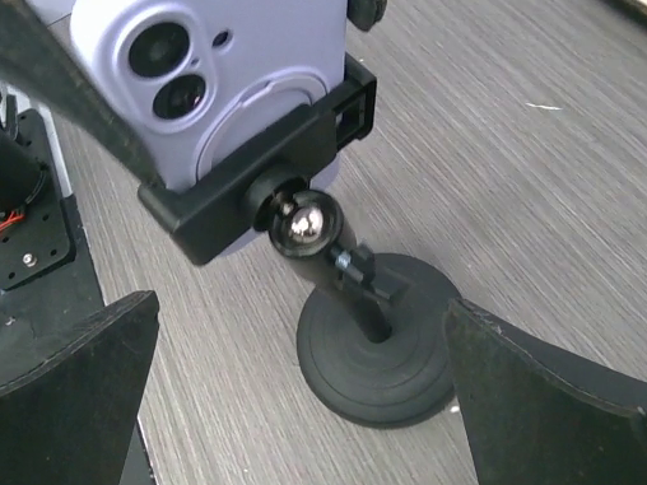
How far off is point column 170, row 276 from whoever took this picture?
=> 38.4 cm
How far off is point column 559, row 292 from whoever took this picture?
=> 32.0 cm
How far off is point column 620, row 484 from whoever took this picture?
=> 6.7 cm
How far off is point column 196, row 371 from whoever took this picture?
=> 34.4 cm
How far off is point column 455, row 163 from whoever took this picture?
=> 37.8 cm
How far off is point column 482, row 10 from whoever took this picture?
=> 44.3 cm
